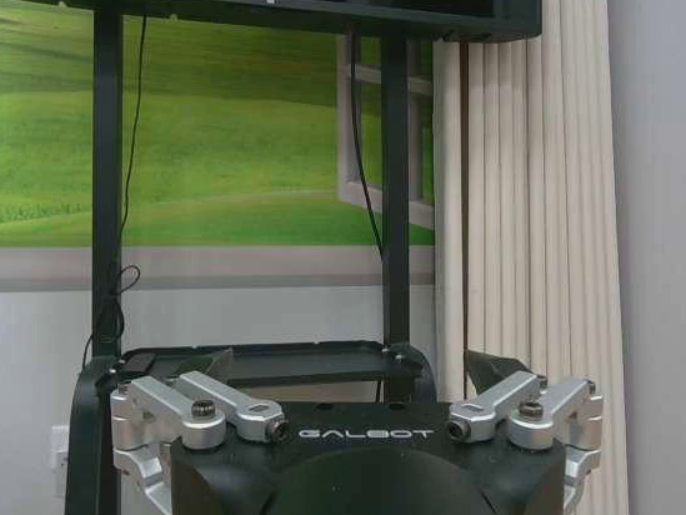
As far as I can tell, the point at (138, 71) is 930 millimeters from the camera.
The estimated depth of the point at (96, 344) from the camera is 796 millimeters.
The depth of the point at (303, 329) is 1011 millimeters.
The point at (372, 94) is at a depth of 1029 millimeters.
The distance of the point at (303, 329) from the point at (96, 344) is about 389 millimeters.
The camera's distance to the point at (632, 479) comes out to 1017 millimeters.
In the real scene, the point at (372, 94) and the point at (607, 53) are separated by 477 millimeters, point to point.
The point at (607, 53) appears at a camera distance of 991 millimeters.
